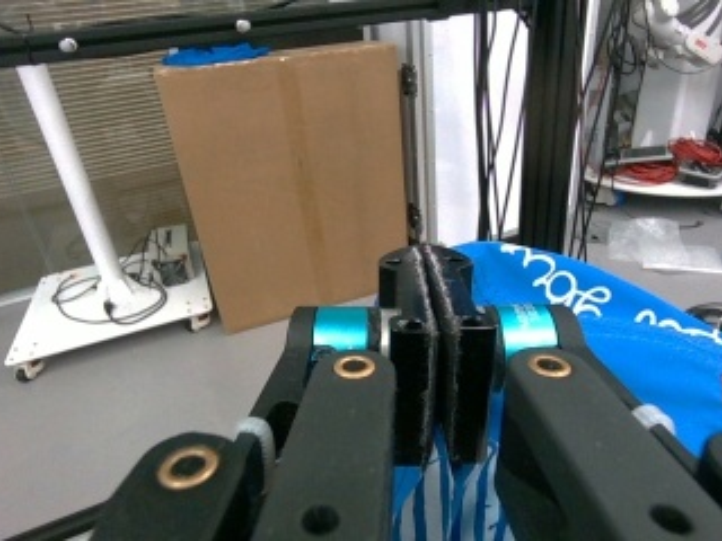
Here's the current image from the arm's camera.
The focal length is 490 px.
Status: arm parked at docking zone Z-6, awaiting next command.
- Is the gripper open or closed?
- Closed, or very nearly
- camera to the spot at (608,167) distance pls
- The camera is 2.43 meters from the spot at (608,167).
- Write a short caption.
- A robot gripper over blue fabric in a cluttered lab-like room.
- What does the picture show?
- A black robot gripper with teal bands points into a workshop-like room, with blue fabric bearing white lettering beneath it and a big piece of brown cardboard behind.
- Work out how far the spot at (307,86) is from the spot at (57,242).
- The distance is about 1.33 meters.
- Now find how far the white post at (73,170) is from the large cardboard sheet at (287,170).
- I get 0.71 meters.
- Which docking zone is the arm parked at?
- Z-6
